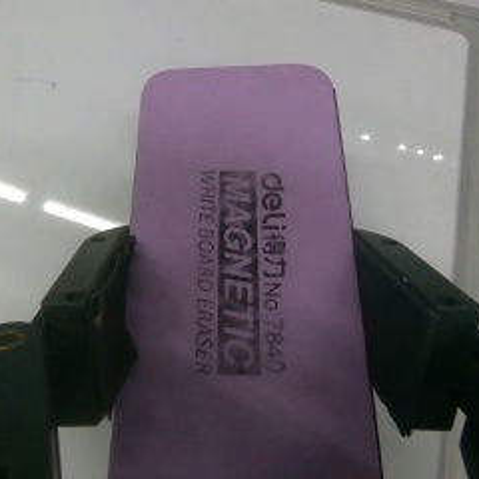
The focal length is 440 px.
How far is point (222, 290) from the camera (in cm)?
8.2
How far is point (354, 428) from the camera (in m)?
0.073
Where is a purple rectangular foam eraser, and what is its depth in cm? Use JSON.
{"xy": [244, 404], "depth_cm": 7.6}
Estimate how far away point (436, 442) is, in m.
0.124
